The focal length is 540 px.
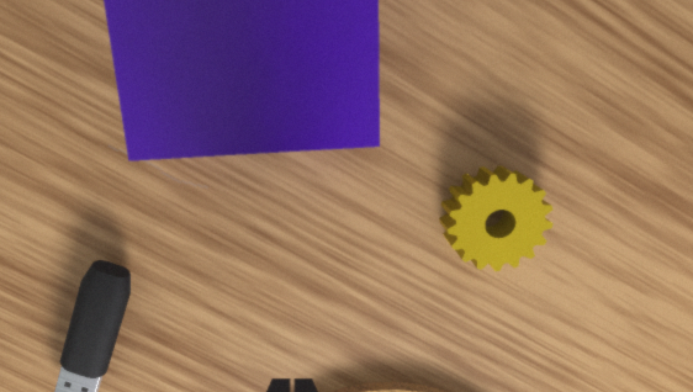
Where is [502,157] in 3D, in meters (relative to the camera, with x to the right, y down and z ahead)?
(0.041, -0.010, 0.151)

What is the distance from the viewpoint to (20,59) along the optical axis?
0.132 metres

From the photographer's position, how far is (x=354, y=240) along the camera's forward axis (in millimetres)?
154

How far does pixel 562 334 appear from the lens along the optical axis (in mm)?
168

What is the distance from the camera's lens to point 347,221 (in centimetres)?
15.2

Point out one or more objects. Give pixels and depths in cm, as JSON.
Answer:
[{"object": "USB stick", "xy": [93, 332], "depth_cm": 14.5}, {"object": "gear", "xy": [509, 227], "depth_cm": 14.9}, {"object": "block", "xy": [242, 35], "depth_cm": 10.3}]

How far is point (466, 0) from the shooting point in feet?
0.456

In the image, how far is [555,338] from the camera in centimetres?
16.8

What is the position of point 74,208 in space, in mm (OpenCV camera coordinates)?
(-77, 4, 144)

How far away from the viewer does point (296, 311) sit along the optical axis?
6.24 inches

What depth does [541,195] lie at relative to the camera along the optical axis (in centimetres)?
14.5
